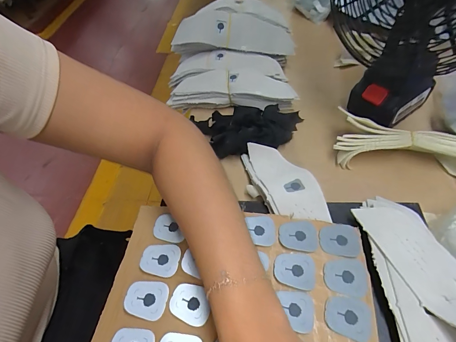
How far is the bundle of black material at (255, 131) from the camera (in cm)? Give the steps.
Opposite edges: (200, 131), (298, 111)
True span ~ 15.1 cm
Span in pixels = sqrt((298 - 200)**2 + (131 - 111)**2) = 100 px
Focal length ~ 280 px
Depth = focal length * true span / span in pixels = 280 * 15.1 / 100 = 42.3 cm
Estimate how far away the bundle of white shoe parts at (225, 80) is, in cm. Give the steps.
Opposite edges: (169, 96), (298, 97)
True span ~ 22.7 cm
Span in pixels = sqrt((298 - 169)**2 + (97 - 96)**2) = 129 px
Depth = focal length * true span / span in pixels = 280 * 22.7 / 129 = 49.3 cm
